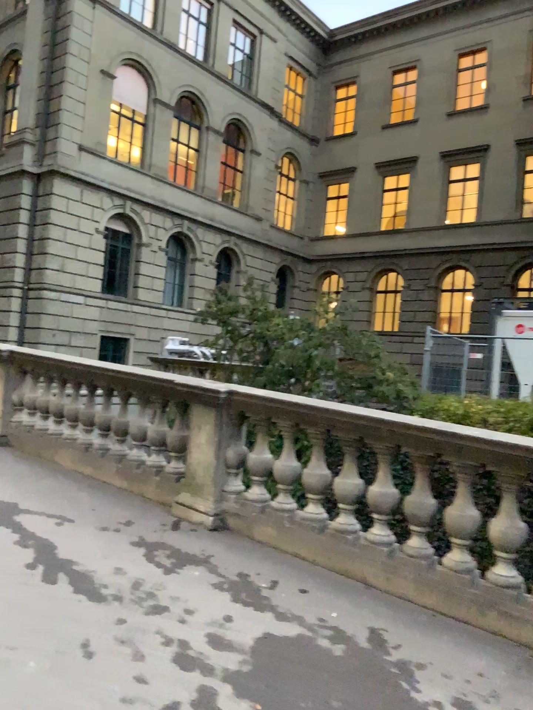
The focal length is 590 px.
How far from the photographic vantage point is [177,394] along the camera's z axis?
15.8 ft

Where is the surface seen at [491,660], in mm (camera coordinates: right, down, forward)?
(1105, 1531, 2893)

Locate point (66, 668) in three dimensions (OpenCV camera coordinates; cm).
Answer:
(-84, 136, 250)

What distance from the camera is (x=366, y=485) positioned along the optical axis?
3.77m

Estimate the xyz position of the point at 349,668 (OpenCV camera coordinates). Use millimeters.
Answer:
(387, 1476, 2717)

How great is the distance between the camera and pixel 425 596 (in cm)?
340

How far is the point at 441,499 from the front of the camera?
3.47 meters

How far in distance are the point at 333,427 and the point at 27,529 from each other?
216 cm

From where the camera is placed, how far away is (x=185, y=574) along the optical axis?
11.6 feet

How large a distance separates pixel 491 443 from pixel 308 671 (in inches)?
58.8

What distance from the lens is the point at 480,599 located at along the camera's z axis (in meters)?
3.23

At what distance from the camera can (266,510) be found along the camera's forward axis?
13.7 feet

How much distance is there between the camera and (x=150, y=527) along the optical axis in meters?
4.23

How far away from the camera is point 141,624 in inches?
115

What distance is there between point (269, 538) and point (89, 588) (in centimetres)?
132

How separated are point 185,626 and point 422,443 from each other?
1.64m

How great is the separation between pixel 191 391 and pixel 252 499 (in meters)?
0.96
